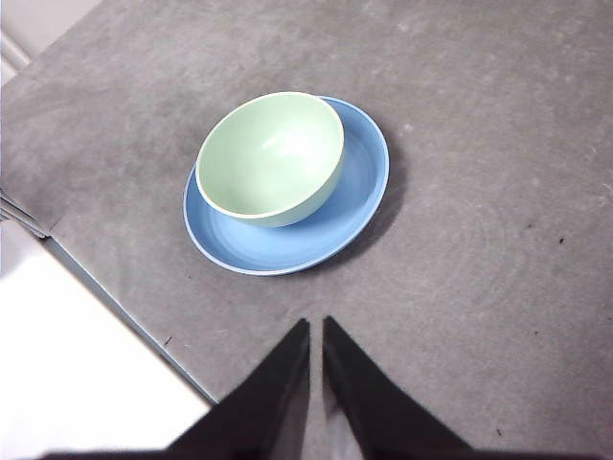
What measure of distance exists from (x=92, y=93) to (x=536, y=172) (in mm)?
559

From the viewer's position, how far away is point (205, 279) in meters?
0.401

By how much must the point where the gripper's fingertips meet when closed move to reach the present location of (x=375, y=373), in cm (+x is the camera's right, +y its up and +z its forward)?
(1.2, 0.0, -3.4)

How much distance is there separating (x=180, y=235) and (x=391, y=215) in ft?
0.692

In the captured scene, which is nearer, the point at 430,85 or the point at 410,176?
the point at 410,176

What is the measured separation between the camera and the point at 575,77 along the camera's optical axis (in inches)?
15.65

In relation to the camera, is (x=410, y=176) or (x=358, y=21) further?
(x=358, y=21)

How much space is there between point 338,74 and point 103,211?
0.989 ft

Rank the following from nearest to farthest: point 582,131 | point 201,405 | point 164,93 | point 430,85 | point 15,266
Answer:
point 201,405, point 582,131, point 430,85, point 15,266, point 164,93

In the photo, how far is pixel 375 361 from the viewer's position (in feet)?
1.053

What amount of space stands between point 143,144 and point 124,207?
8.9 cm

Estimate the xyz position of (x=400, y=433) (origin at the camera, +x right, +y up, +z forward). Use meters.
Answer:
(0.014, -0.033, 0.069)

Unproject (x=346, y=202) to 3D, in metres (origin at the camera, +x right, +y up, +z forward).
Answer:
(0.029, 0.024, 0.390)

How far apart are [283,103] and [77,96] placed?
36.2cm

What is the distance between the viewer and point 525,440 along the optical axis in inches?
10.84

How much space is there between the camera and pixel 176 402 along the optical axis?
0.349m

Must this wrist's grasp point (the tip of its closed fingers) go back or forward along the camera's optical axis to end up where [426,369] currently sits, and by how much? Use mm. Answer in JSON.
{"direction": "forward", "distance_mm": 187}

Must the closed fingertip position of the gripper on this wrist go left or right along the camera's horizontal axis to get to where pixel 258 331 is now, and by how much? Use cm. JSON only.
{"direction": "left", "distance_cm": 4.8}

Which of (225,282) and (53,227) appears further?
(53,227)

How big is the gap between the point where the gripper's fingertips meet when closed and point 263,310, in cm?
25.3

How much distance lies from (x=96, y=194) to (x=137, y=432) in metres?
0.272

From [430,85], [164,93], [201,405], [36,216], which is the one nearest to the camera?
[201,405]

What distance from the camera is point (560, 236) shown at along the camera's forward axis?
1.085ft

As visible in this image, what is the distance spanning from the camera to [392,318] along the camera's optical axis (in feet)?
1.092

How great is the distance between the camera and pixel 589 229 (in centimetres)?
32.8

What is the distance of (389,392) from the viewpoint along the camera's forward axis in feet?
0.268

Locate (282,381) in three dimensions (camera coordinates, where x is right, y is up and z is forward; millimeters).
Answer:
(-6, -31, 86)
